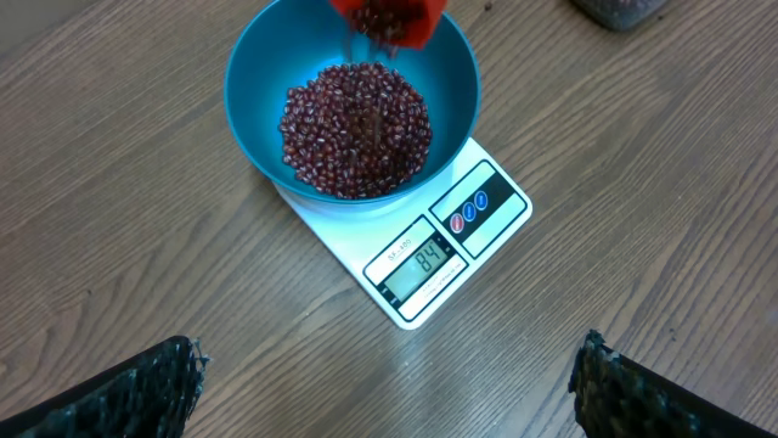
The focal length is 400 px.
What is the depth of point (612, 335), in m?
0.320
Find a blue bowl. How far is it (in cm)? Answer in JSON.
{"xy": [289, 44], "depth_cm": 29.7}
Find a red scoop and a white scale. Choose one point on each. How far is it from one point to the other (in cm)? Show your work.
Red scoop: at (419, 29), depth ~ 18.3 cm
White scale: at (411, 242), depth ~ 31.2 cm
Offset across the image ~ 10.6 cm
Depth offset = 31.2 - 18.3 = 12.9 cm
Straight-line distance = sqrt(offset across the image**2 + depth offset**2) = sqrt(10.6**2 + 12.9**2) = 16.7 cm
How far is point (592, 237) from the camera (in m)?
0.342
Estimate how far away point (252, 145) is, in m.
0.260
